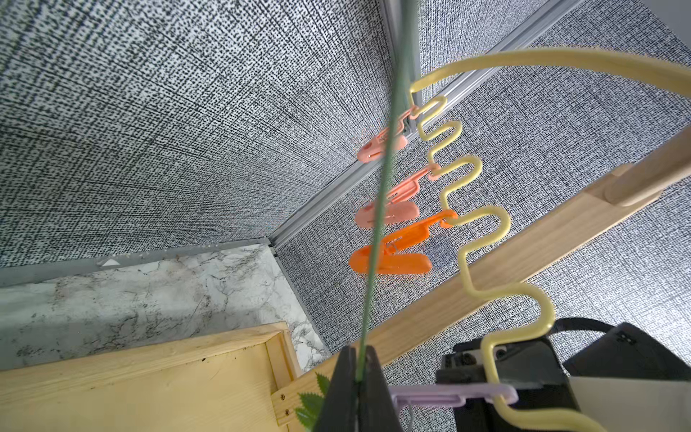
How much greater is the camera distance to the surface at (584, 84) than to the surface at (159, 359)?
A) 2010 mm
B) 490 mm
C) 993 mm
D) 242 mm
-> D)
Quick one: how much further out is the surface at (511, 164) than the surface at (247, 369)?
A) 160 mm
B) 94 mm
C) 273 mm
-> A)
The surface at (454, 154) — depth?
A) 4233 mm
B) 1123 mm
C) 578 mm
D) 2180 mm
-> C)
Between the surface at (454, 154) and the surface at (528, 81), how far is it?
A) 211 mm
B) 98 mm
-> A)
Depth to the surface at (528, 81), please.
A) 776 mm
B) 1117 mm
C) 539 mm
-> C)
